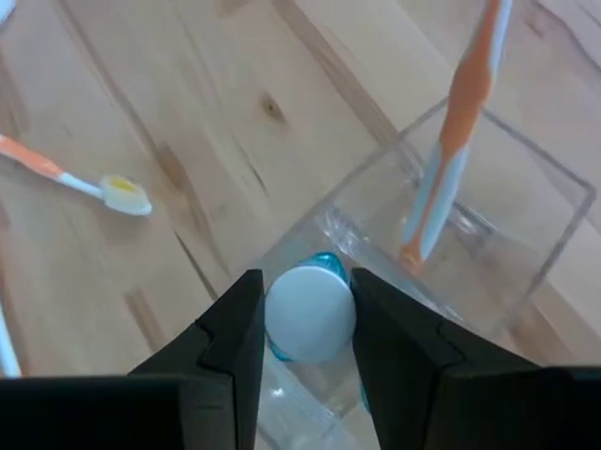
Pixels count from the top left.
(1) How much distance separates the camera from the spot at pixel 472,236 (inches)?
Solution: 8.1 in.
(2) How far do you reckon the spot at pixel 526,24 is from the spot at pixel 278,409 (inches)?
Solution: 9.4 in.
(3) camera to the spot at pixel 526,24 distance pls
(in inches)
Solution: 8.7 in.
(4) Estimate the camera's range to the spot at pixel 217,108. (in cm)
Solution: 23.6 cm.
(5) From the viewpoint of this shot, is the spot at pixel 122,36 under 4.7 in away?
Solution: No.
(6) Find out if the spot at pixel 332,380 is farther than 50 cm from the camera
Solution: No.
